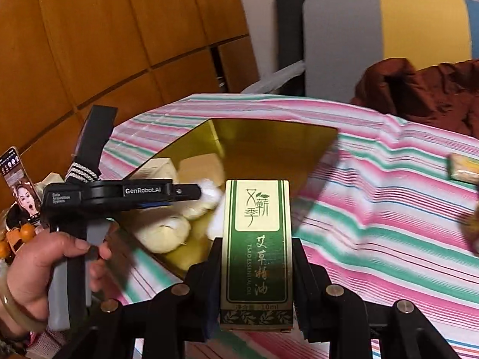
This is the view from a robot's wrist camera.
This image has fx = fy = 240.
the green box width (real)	3 centimeters
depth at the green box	10 centimeters
